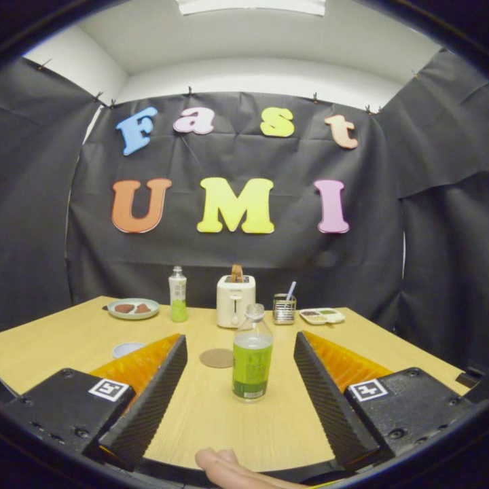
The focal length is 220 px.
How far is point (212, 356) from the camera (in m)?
0.46
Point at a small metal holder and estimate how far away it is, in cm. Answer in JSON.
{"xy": [284, 308], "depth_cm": 73.0}
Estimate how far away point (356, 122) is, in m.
1.01
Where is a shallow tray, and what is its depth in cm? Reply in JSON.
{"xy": [322, 316], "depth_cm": 73.9}
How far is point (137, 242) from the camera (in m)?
0.94
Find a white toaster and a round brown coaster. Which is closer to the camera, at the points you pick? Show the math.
White toaster: pixel (236, 300), depth ≈ 66.6 cm
Round brown coaster: pixel (216, 358), depth ≈ 45.8 cm
Comparison: 45.8 < 66.6
Answer: round brown coaster
